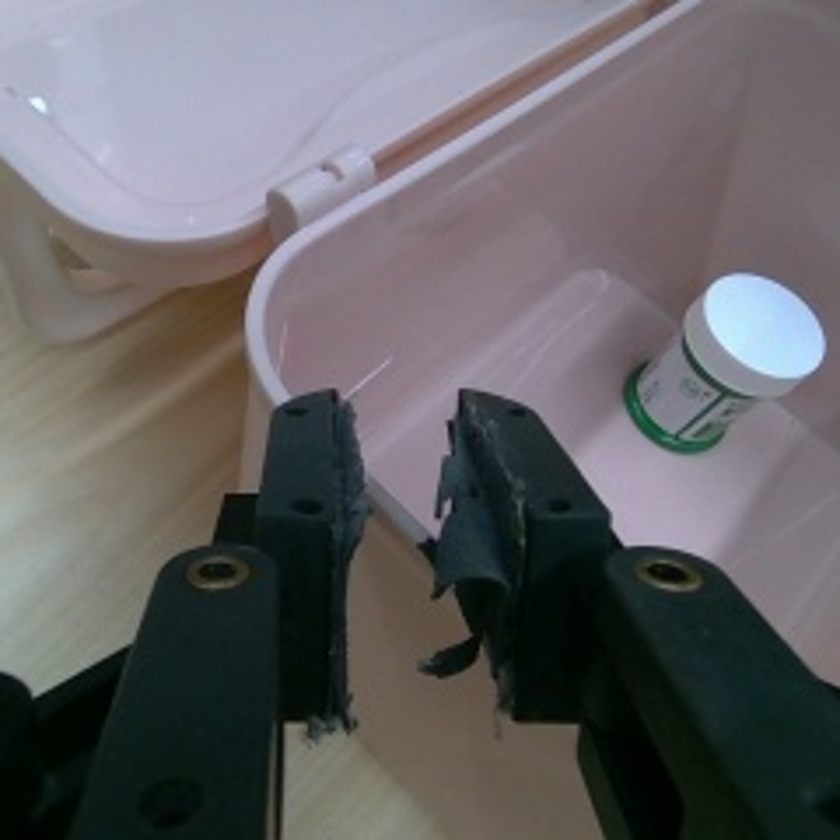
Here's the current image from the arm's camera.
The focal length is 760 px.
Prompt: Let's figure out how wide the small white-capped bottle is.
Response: Something like 32 millimeters.

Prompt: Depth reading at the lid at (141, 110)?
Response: I'd estimate 188 millimeters.

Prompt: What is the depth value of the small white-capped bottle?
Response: Roughly 231 millimeters.

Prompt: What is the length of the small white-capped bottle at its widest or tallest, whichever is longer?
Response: Probably 65 millimeters.

